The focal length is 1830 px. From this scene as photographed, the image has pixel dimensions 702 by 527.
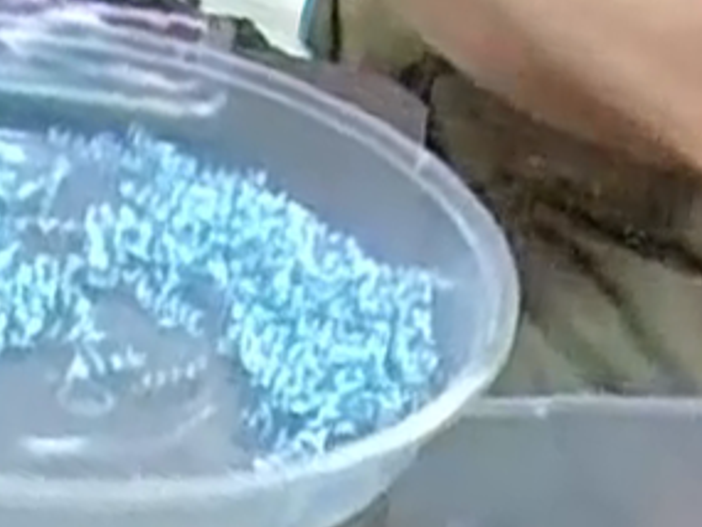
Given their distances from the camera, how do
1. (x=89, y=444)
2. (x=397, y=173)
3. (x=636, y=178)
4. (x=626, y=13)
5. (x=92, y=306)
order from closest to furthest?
(x=89, y=444) → (x=92, y=306) → (x=397, y=173) → (x=626, y=13) → (x=636, y=178)

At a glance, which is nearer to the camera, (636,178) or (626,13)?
(626,13)

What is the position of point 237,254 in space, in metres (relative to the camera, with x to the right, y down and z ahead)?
(-0.031, -0.002, 0.498)

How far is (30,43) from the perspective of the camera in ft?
1.928

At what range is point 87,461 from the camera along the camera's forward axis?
424 mm

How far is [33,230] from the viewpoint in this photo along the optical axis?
0.505 m

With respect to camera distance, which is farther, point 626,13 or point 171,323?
point 626,13

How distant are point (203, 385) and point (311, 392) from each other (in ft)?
0.088

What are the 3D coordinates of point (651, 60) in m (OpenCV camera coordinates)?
(0.117, -0.080, 0.735)

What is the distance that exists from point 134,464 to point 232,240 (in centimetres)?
9.2

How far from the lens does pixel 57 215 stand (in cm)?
51.5

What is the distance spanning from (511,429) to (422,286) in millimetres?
266

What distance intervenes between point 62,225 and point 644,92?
0.320 metres

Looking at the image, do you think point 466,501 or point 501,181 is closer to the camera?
point 466,501

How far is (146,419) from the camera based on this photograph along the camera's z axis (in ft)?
1.446

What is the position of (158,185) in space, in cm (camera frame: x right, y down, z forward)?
(-5.5, -2.2, 52.7)

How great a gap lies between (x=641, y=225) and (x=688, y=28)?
19.2cm

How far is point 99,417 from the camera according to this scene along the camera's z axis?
43.8 cm

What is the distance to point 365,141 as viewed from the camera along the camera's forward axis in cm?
53.7

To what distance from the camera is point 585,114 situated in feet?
2.619

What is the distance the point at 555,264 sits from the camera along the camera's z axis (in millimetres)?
933

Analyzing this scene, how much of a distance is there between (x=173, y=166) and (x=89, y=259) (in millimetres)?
56

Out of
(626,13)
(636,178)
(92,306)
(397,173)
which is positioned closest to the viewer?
(92,306)
